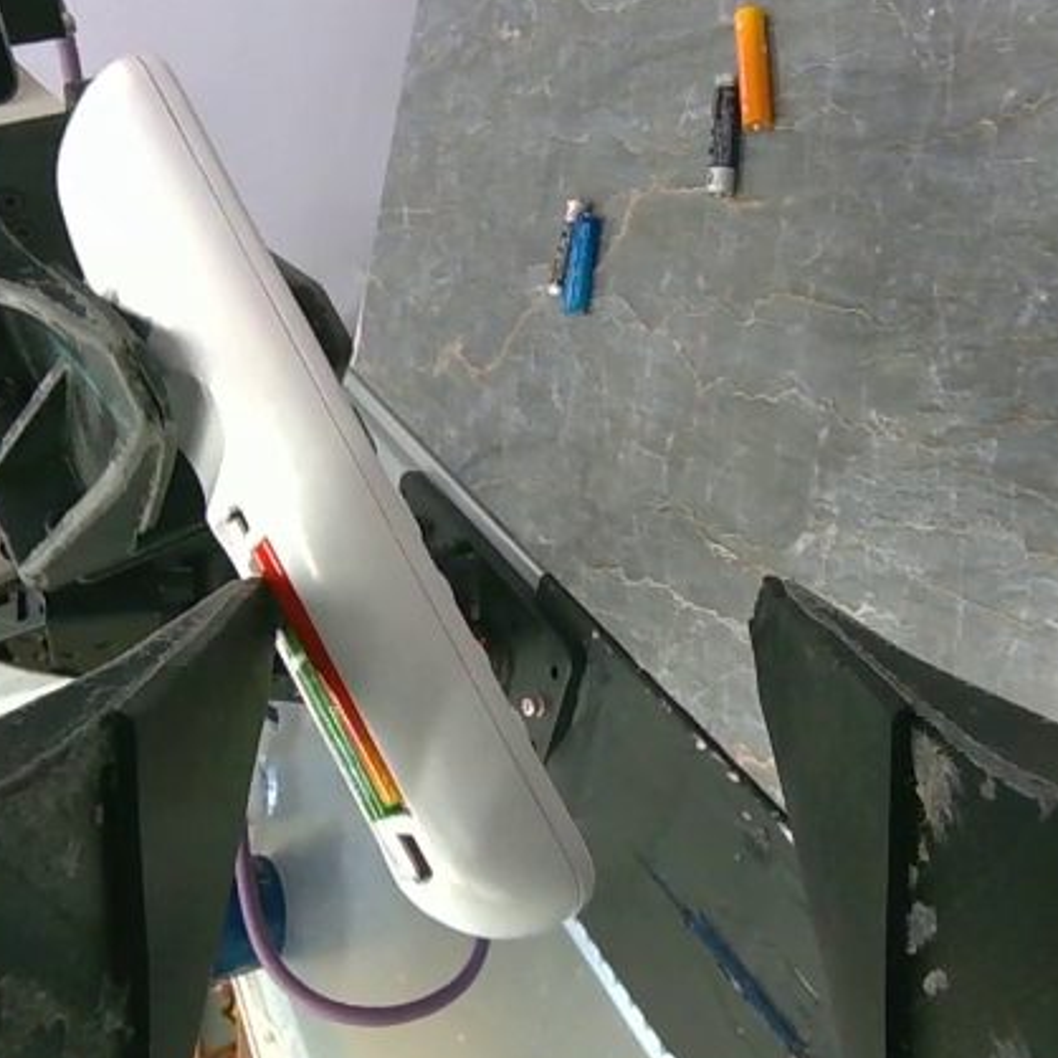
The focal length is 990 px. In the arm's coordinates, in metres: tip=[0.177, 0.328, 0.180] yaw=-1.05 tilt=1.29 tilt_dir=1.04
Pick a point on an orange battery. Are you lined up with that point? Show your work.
Orange battery: at (747, 21)
Where the gripper would land if it went straight down: (512, 601)
Offset right in the picture ≈ -0.105 m (as if seen from straight overhead; perspective puts the point's pixel right of the landing spot)
Offset up in the picture ≈ 0.196 m
Picture right, in the arm's axes = (cos(yaw), sin(yaw)) = (cos(-1.05), sin(-1.05)) = (0.498, -0.867)
Picture up, in the arm's axes = (-sin(yaw), cos(yaw)) = (0.867, 0.498)
Move = offset right × picture right + offset up × picture up = -0.105 × (0.498, -0.867) + 0.196 × (0.867, 0.498) = (0.118, 0.189) m
Target = tip + move = (0.177, 0.328) + (0.118, 0.189) = (0.295, 0.517) m
Length of the move = √(0.118² + 0.189²) = 0.223 m
Lined up (within 0.02 m)? 0.223 ≥ 0.02, so no
